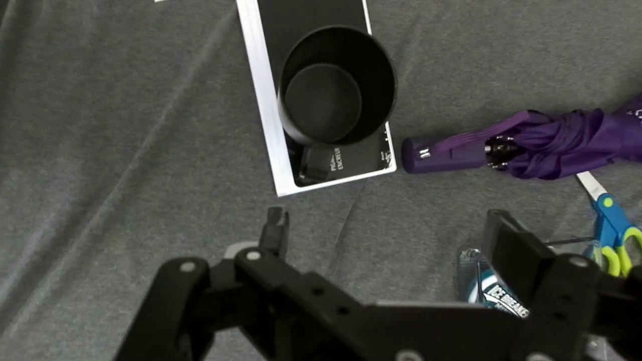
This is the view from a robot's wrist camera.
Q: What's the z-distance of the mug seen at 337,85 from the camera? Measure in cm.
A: 32.5 cm from the camera.
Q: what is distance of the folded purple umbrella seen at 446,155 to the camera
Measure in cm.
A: 35.9 cm or so.
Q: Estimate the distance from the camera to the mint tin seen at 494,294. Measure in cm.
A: 38.1 cm, roughly.
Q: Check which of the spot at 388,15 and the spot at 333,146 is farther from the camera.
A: The spot at 388,15 is further.
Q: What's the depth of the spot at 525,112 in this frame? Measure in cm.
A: The spot at 525,112 sits about 36.3 cm away.
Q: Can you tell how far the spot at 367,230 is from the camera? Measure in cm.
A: Roughly 39.1 cm.
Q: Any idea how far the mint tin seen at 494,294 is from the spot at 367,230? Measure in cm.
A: Just about 14.6 cm.
